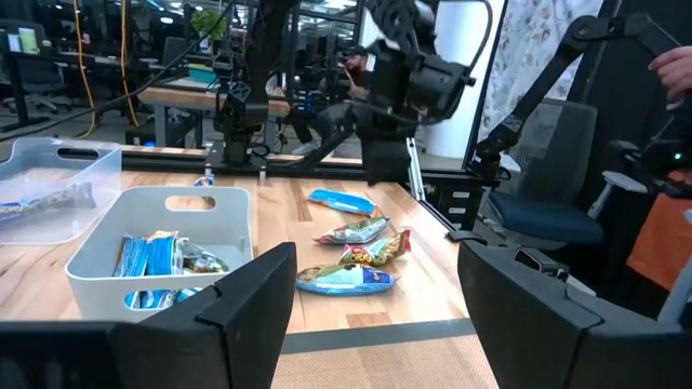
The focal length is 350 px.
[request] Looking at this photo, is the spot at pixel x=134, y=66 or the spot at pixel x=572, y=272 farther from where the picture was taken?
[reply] The spot at pixel x=134, y=66.
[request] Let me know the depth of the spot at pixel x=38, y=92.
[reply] 3950mm.
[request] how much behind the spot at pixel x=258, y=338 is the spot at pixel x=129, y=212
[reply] 318mm.
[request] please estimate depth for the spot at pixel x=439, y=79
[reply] 455mm.
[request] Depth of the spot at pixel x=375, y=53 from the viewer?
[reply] 502mm.
